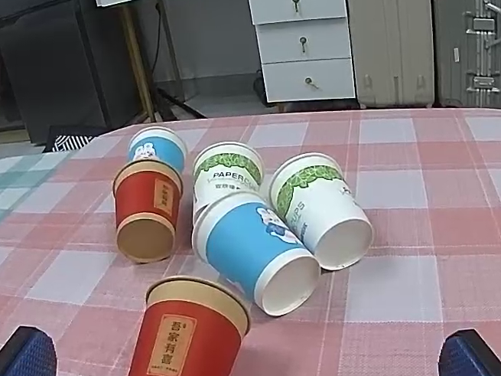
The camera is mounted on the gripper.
Question: Which side of the white-and-green cup at (308, 192), left or right in the image, would need padding to protect it from a sideways knock against the red cup at (147, 189)?
Answer: left

Question: To crop away whatever lies beyond the red cup at (147, 189), on the side opposite the white-and-green cup at (308, 192), which edge of the image would you trim, left or right?
Answer: left

